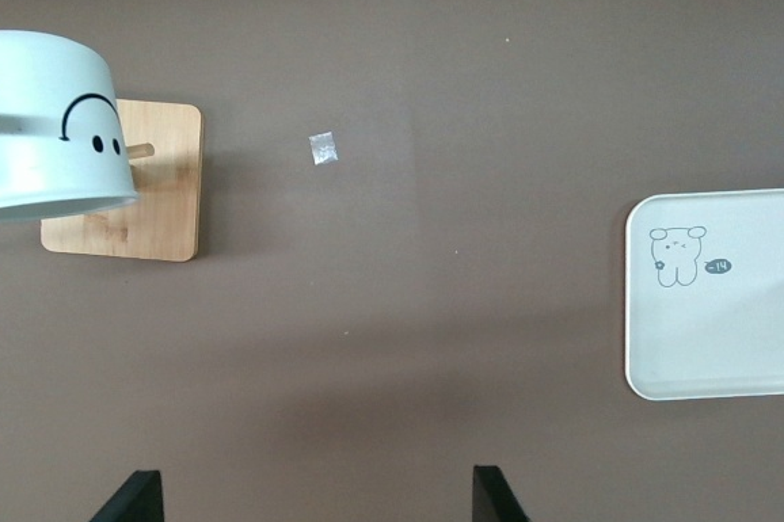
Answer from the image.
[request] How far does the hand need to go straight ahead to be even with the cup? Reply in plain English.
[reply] Ignoring sideways offset, the cup is ahead of the fingertips along the tool axis by 10.9 cm.
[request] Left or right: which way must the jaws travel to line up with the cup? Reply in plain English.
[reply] Compared with the jaws, the cup is off to the left.
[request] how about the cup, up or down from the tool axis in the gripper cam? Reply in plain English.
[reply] To point right at the cup, the image-frame shift for the gripper is up.
